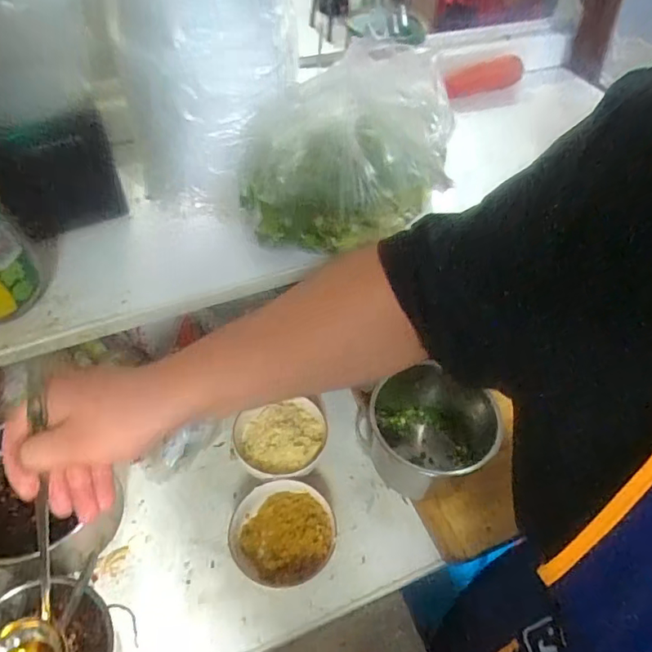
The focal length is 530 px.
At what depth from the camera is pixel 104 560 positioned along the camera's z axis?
573 mm

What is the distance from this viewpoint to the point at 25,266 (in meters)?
0.452

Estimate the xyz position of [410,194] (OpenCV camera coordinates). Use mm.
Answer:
(86, -133, 533)

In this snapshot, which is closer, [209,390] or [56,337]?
[209,390]

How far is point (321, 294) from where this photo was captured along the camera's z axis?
40.6 cm

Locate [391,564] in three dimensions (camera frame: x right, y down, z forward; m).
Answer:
(0.074, 0.267, 0.590)

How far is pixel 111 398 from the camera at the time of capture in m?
0.351

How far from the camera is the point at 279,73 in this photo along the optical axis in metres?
0.503

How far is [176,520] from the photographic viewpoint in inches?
23.89

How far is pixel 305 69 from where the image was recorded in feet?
2.102

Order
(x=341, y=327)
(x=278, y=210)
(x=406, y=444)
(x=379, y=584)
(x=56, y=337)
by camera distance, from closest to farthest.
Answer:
(x=341, y=327) → (x=56, y=337) → (x=278, y=210) → (x=379, y=584) → (x=406, y=444)

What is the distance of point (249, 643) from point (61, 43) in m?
0.603

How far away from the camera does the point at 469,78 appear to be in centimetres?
69.8

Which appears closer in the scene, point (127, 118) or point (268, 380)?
point (268, 380)

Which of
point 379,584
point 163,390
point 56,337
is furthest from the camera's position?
point 379,584

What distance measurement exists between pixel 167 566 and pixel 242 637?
0.110 metres

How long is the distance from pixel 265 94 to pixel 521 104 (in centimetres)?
44.3

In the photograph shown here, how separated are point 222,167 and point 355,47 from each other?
177mm

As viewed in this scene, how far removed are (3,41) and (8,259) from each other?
211 millimetres

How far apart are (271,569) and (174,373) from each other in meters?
0.293

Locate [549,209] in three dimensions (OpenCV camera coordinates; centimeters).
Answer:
(15.1, -7.9, 35.5)

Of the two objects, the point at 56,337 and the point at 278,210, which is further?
the point at 278,210

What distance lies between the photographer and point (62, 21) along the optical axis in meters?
0.447
